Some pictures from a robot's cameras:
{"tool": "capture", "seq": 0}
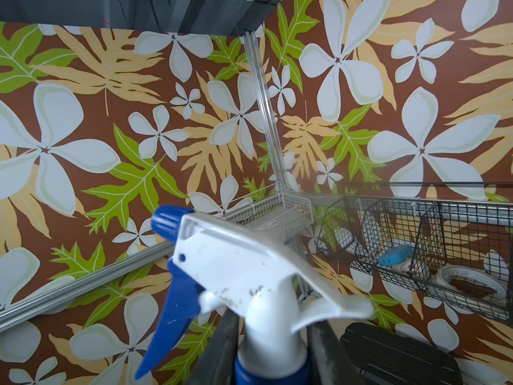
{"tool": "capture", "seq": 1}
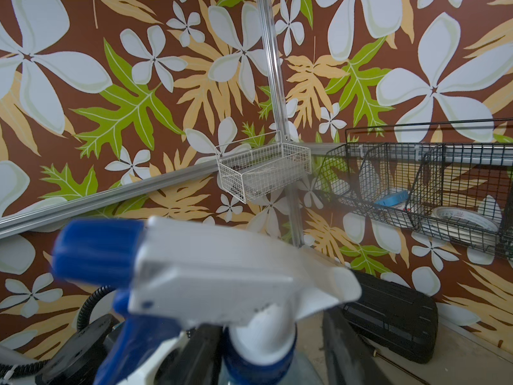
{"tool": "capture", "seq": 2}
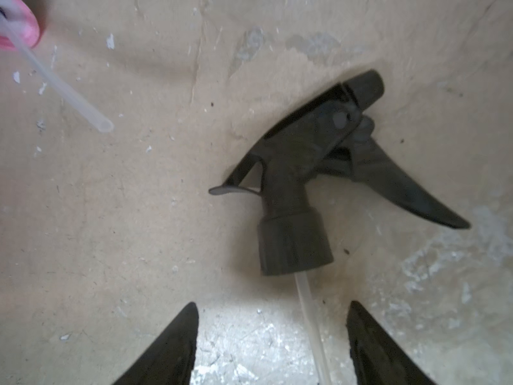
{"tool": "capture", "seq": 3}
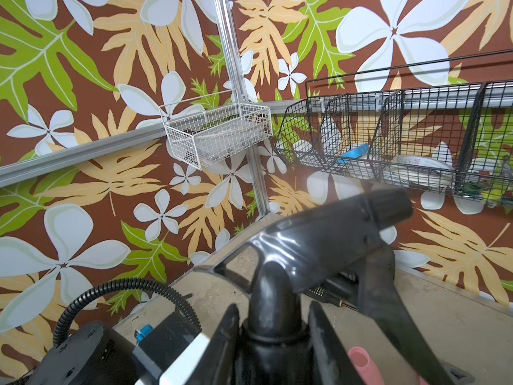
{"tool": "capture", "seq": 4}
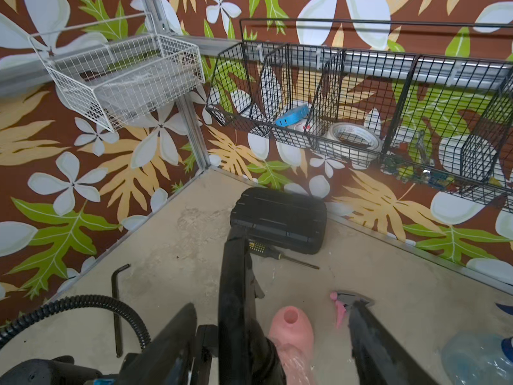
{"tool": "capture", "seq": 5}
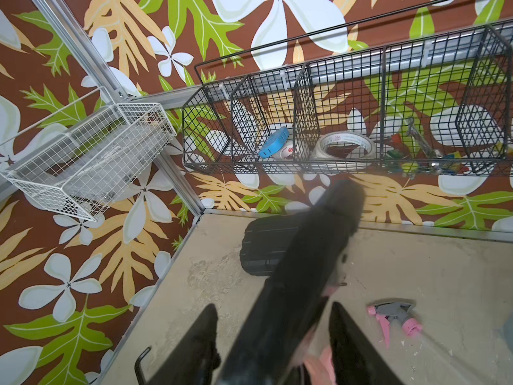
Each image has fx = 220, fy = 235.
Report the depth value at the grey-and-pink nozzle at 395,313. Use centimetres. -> 39.9 cm
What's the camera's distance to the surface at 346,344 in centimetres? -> 7.2 cm
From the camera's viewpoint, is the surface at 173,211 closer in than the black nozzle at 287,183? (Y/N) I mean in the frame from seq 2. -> N
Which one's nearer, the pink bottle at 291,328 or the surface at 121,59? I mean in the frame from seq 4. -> The pink bottle at 291,328
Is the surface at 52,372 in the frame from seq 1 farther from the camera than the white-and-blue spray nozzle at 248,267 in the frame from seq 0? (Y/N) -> Y
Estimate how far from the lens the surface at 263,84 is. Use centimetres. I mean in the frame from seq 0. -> 76.2 cm
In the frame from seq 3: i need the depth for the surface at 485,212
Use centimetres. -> 38.5 cm
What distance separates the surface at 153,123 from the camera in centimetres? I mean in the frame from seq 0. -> 60.9 cm
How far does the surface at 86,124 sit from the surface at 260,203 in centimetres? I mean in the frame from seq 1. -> 54.1 cm
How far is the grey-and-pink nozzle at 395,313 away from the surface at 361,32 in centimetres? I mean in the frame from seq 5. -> 46.5 cm
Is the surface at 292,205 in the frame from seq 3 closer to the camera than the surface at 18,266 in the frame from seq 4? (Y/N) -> N
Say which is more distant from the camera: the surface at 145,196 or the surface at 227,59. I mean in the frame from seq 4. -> The surface at 145,196
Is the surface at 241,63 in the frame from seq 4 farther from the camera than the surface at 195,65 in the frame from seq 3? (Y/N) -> N
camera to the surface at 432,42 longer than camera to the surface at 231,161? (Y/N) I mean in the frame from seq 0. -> N
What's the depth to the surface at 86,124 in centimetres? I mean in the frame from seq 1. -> 52.3 cm
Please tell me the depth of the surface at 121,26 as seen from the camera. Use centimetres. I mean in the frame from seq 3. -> 51.9 cm
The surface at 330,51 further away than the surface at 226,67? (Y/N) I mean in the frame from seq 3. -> N
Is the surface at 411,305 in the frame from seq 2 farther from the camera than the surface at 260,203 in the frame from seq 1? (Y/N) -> N
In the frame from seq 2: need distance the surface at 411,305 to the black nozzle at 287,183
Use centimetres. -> 8.3 cm
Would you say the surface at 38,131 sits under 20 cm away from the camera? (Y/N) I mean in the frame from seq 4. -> N
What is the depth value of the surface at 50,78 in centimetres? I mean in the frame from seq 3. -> 46.1 cm
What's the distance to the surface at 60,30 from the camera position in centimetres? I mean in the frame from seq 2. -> 14.5 cm
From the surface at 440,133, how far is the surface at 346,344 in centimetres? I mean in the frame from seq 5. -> 44.6 cm
